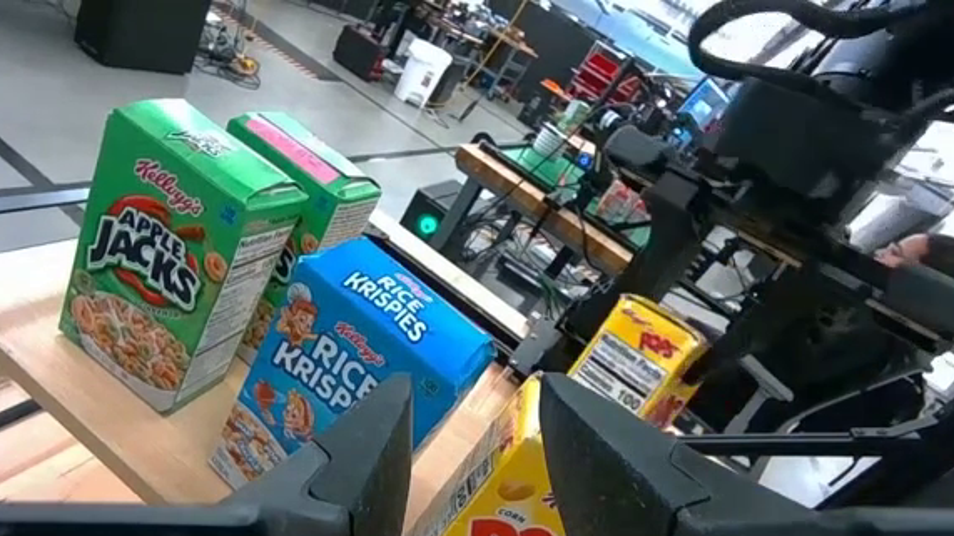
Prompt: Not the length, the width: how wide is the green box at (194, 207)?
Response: Probably around 81mm.

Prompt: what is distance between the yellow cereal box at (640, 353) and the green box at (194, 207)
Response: That's roughly 227mm.

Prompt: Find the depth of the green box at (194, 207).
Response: Around 215mm.

